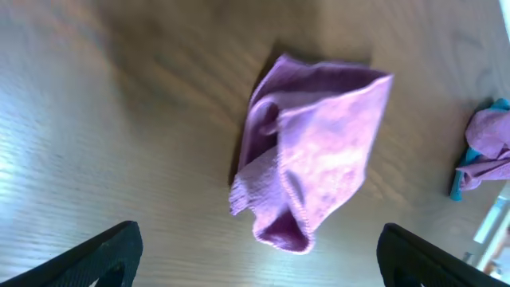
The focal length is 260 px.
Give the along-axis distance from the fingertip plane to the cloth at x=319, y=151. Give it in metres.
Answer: 0.110 metres
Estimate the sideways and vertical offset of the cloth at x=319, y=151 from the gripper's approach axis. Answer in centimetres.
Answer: 5.0 centimetres right, 2.3 centimetres down
